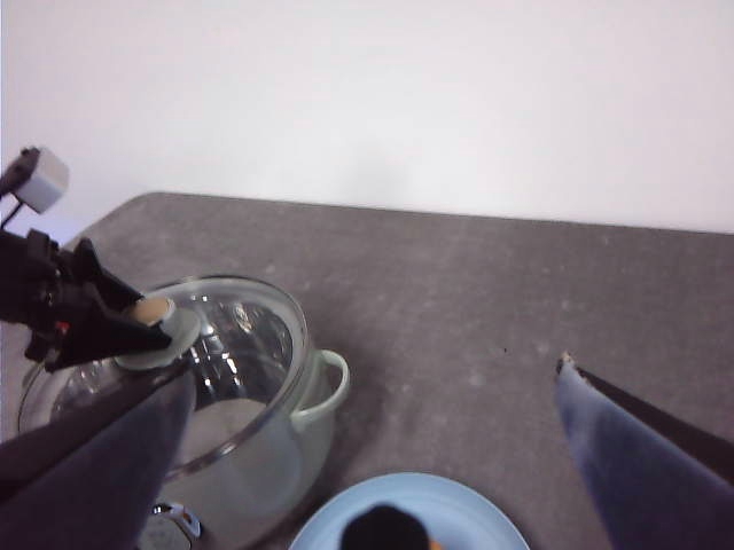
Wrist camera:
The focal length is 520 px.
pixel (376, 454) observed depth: 505 mm
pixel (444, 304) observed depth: 666 mm
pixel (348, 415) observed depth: 547 mm
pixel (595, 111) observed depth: 670 mm
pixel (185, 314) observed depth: 437 mm
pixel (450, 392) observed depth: 553 mm
